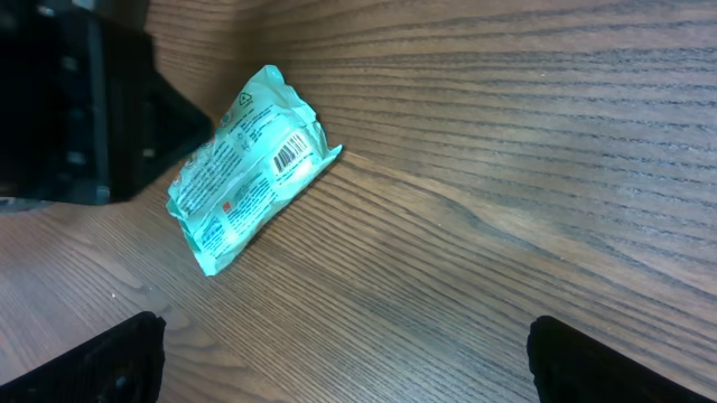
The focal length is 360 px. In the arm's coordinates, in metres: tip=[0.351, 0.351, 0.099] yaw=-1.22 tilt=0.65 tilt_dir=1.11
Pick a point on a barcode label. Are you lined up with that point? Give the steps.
Barcode label: pixel (295, 147)
Where the gripper would land, going straight down: (450, 273)
Offset right in the picture ≈ -0.086 m
Offset up in the picture ≈ 0.070 m
Picture right, in the arm's axes = (cos(yaw), sin(yaw)) = (cos(-1.22), sin(-1.22)) = (0.344, -0.939)
Picture up, in the arm's axes = (-sin(yaw), cos(yaw)) = (0.939, 0.344)
Move = offset right * picture right + offset up * picture up = -0.086 * (0.344, -0.939) + 0.070 * (0.939, 0.344) = (0.036, 0.105) m
Target = tip + move = (0.351, 0.351) + (0.036, 0.105) = (0.387, 0.456) m
Length of the move = sqrt(0.036^2 + 0.105^2) = 0.111 m
Lined up (within 0.02 m)? 0.111 >= 0.02, so no
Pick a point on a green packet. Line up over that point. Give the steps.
Green packet: pixel (250, 169)
Where the gripper would land, going straight down: (450, 273)
Offset right in the picture ≈ -0.120 m
Offset up in the picture ≈ 0.058 m
Picture right, in the arm's axes = (cos(yaw), sin(yaw)) = (cos(-1.22), sin(-1.22)) = (0.344, -0.939)
Picture up, in the arm's axes = (-sin(yaw), cos(yaw)) = (0.939, 0.344)
Move = offset right * picture right + offset up * picture up = -0.120 * (0.344, -0.939) + 0.058 * (0.939, 0.344) = (0.013, 0.133) m
Target = tip + move = (0.351, 0.351) + (0.013, 0.133) = (0.364, 0.484) m
Length of the move = sqrt(0.013^2 + 0.133^2) = 0.134 m
Lined up before the move (within 0.02 m)? 0.134 >= 0.02, so no
